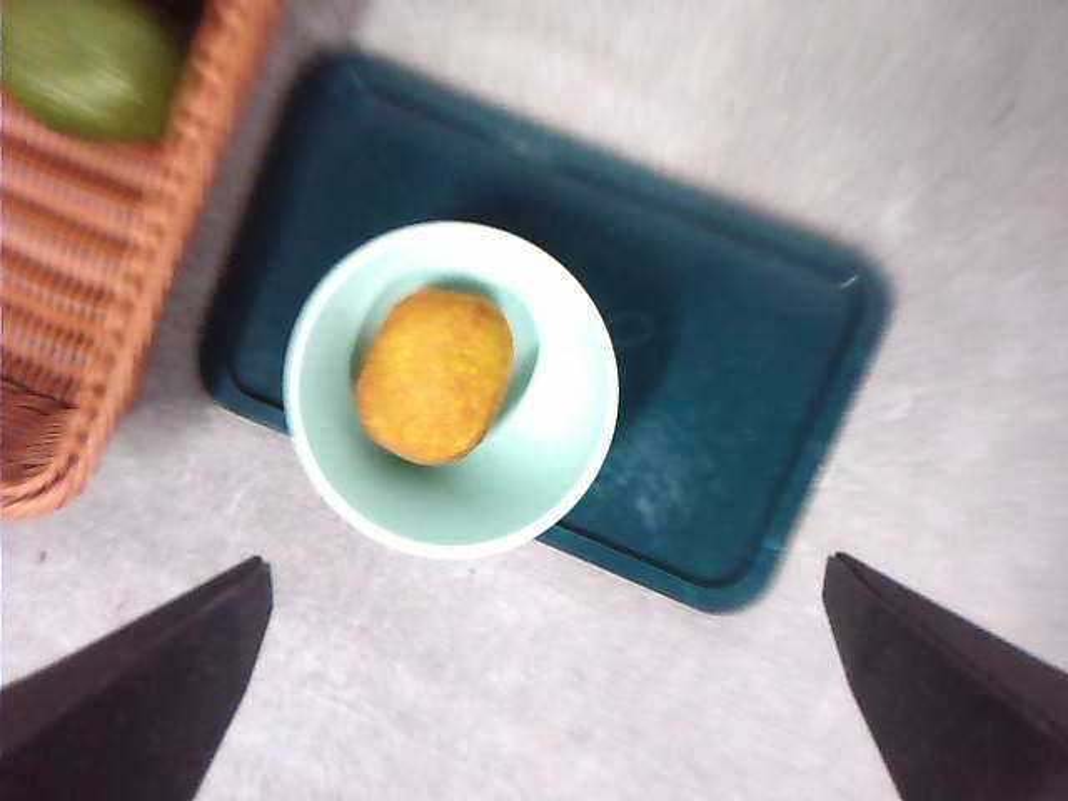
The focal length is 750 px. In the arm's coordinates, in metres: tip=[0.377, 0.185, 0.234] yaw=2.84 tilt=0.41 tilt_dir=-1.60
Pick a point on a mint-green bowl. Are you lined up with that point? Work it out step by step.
Mint-green bowl: pixel (484, 504)
Where the gripper would land: (601, 479)
Gap right in the picture ≈ -0.044 m
Gap up in the picture ≈ -0.007 m
Picture right, in the arm's axes = (cos(yaw), sin(yaw)) = (cos(2.84), sin(2.84)) = (-0.955, 0.297)
Picture up, in the arm's axes = (-sin(yaw), cos(yaw)) = (-0.297, -0.955)
Move = gap right × picture right + gap up × picture up = -0.044 × (-0.955, 0.297) + (-0.007) × (-0.297, -0.955) = (0.044, -0.006) m
Goal = tip + move = (0.377, 0.185) + (0.044, -0.006) = (0.421, 0.179) m
Distance to move = √(0.044² + (-0.006)²) = 0.044 m
Lined up (within 0.02 m)? 0.044 ≥ 0.02, so no
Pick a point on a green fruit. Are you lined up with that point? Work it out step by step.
Green fruit: pixel (94, 65)
Where the gripper would land: (601, 479)
Gap right in the picture ≈ -0.179 m
Gap up in the picture ≈ 0.151 m
Picture right, in the arm's axes = (cos(yaw), sin(yaw)) = (cos(2.84), sin(2.84)) = (-0.955, 0.297)
Picture up, in the arm's axes = (-sin(yaw), cos(yaw)) = (-0.297, -0.955)
Move = gap right × picture right + gap up × picture up = -0.179 × (-0.955, 0.297) + 0.151 × (-0.297, -0.955) = (0.126, -0.197) m
Goal = tip + move = (0.377, 0.185) + (0.126, -0.197) = (0.503, -0.012) m
Distance to move = √(0.126² + (-0.197)²) = 0.234 m
Lined up (within 0.02 m)? 0.234 ≥ 0.02, so no
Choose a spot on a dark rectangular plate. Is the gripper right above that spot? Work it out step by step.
Dark rectangular plate: pixel (743, 317)
Where the gripper would land: (601, 479)
Gap right in the picture ≈ 0.059 m
Gap up in the picture ≈ 0.070 m
Picture right, in the arm's axes = (cos(yaw), sin(yaw)) = (cos(2.84), sin(2.84)) = (-0.955, 0.297)
Picture up, in the arm's axes = (-sin(yaw), cos(yaw)) = (-0.297, -0.955)
Move = gap right × picture right + gap up × picture up = 0.059 × (-0.955, 0.297) + 0.070 × (-0.297, -0.955) = (-0.077, -0.049) m
Goal = tip + move = (0.377, 0.185) + (-0.077, -0.049) = (0.300, 0.136) m
Distance to move = √((-0.077)² + (-0.049)²) = 0.091 m
Lined up (within 0.02 m)? 0.091 ≥ 0.02, so no
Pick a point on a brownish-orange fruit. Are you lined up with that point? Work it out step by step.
Brownish-orange fruit: pixel (431, 384)
Where the gripper would land: (601, 479)
Gap right in the picture ≈ -0.061 m
Gap up in the picture ≈ 0.039 m
Picture right, in the arm's axes = (cos(yaw), sin(yaw)) = (cos(2.84), sin(2.84)) = (-0.955, 0.297)
Picture up, in the arm's axes = (-sin(yaw), cos(yaw)) = (-0.297, -0.955)
Move = gap right × picture right + gap up × picture up = -0.061 × (-0.955, 0.297) + 0.039 × (-0.297, -0.955) = (0.047, -0.055) m
Goal = tip + move = (0.377, 0.185) + (0.047, -0.055) = (0.424, 0.130) m
Distance to move = √(0.047² + (-0.055)²) = 0.072 m
Lined up (within 0.02 m)? 0.072 ≥ 0.02, so no
